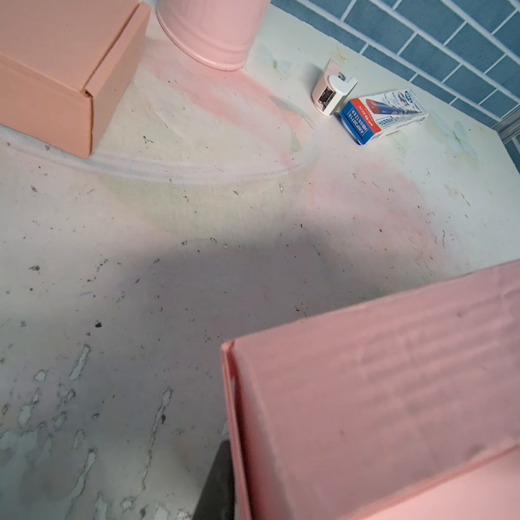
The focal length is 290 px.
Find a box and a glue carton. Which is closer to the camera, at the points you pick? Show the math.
Box: at (36, 63), depth ~ 14.6 cm
Glue carton: at (377, 114), depth ~ 36.1 cm
Compare the depths: 14.6 < 36.1
Closer: box
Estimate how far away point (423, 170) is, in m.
0.40
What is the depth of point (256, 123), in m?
0.27
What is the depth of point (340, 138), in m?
0.33
